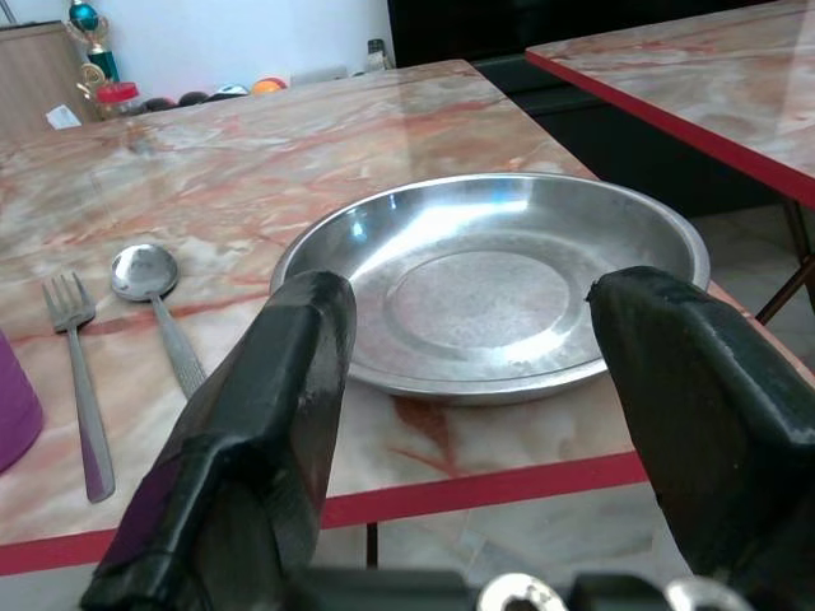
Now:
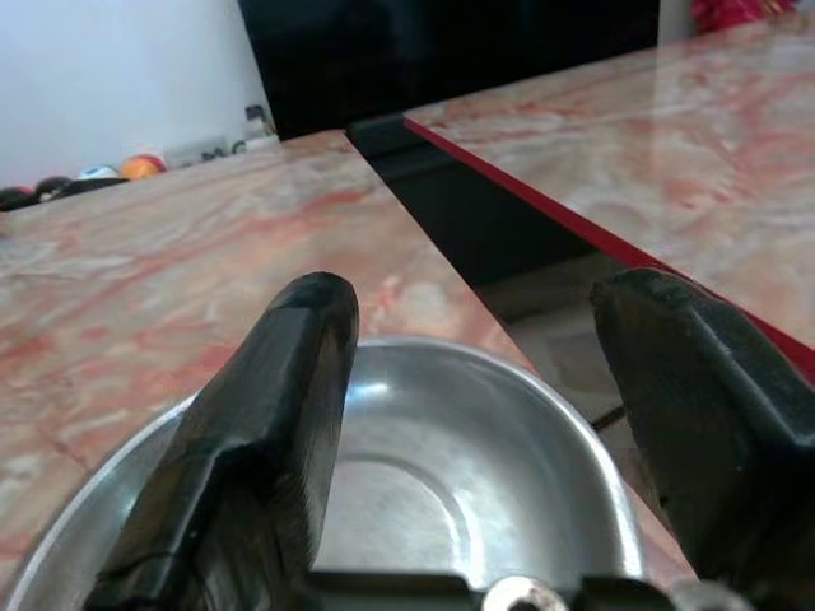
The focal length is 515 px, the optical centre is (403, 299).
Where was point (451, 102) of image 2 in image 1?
[575, 40]
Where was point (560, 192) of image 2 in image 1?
[675, 107]
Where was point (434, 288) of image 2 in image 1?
[554, 165]
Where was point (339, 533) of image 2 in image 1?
[482, 284]
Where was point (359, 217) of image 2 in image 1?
[486, 119]
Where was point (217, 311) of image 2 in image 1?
[369, 172]
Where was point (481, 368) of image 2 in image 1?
[600, 190]
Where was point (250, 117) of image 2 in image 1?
[371, 51]
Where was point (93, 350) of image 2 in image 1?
[273, 190]
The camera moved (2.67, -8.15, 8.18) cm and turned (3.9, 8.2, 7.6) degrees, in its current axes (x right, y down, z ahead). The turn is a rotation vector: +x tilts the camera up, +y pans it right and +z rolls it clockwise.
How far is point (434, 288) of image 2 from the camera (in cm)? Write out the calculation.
Match in image 1: (554, 165)
Lens distortion: small
Corrected for the turn = (554, 165) rotated by (-3.9, -8.2, -7.6) degrees = (459, 192)
Disparity in y = 192 - 288 = -96 px
Pixels from centre = 192 - 299 = -107 px
Depth = (focal length * move down - pixels from centre * move ahead) / disparity = (515 * (-8.15) - (-107) * 8.18) / (-96) = (-4197.25 - (-875.26)) / (-96) = -3321.99 / (-96) = 34.6 cm
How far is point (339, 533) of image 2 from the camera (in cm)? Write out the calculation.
Match in image 1: (482, 284)
Lens distortion: small
Corrected for the turn = (482, 284) rotated by (-3.9, -8.2, -7.6) degrees = (408, 314)
Disparity in y = 314 - 533 = -219 px
Pixels from centre = 314 - 299 = 15 px
Depth = (focal length * move down - pixels from centre * move ahead) / disparity = (515 * (-8.15) - 15 * 8.18) / (-219) = (-4197.25 - 122.7) / (-219) = -4319.95 / (-219) = 19.7 cm
